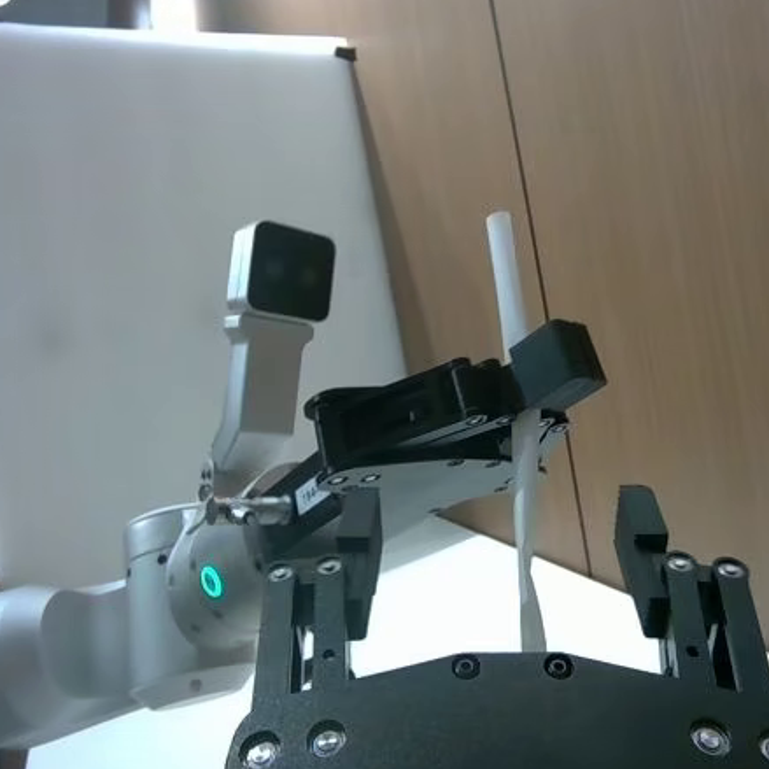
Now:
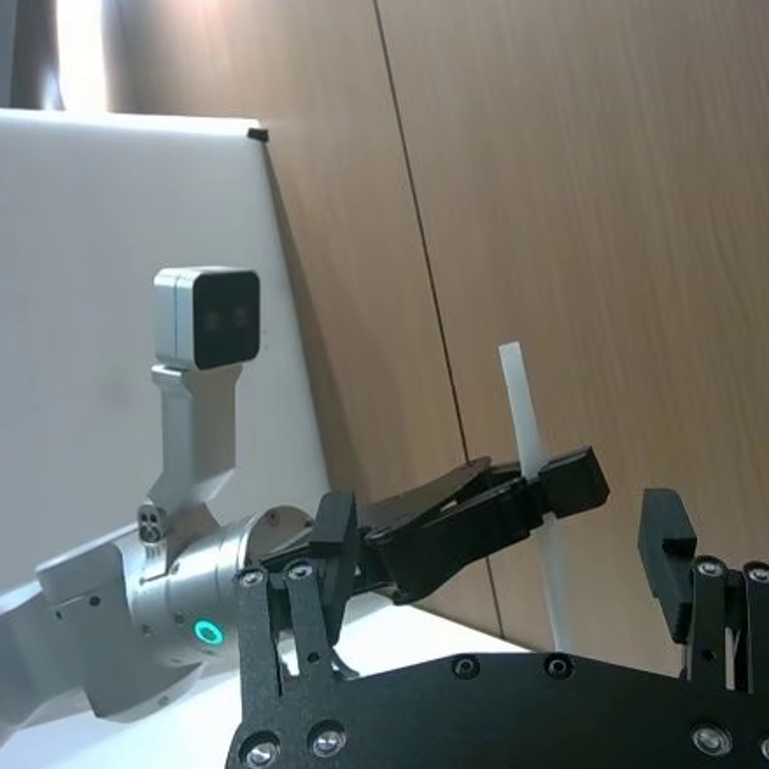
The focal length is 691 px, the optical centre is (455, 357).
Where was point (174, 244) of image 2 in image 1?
[260, 169]
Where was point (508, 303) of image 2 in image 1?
[612, 231]
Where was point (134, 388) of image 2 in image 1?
[220, 314]
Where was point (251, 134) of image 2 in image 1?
[338, 52]
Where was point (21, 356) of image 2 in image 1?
[114, 279]
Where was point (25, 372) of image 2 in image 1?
[117, 295]
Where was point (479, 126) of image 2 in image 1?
[587, 32]
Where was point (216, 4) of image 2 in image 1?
out of view
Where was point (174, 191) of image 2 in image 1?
[260, 114]
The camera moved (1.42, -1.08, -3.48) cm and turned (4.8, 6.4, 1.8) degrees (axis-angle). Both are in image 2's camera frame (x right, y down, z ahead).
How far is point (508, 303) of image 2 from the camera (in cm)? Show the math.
Match in image 1: (612, 231)
Lens distortion: small
Without the rotation = (612, 231) rotated by (-4.8, -6.4, -1.8) degrees = (528, 288)
Parallax in x = 528 − 508 = 20 px
Pixels from centre = 528 − 455 = 73 px
Depth = (focal length × move right − pixels from centre × move ahead) ÷ parallax = (691 × 1.42 − 73 × (-3.48)) ÷ 20 = (981.22 − (-254.04)) ÷ 20 = 1235.26 ÷ 20 = 61.8 cm
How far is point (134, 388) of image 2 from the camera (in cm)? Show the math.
Match in image 1: (220, 314)
Lens distortion: small
Without the rotation = (220, 314) rotated by (-4.8, -6.4, -1.8) degrees = (130, 380)
Parallax in y = 380 − 388 = -8 px, too small to triangulate
Depth ≈ 83.6 cm
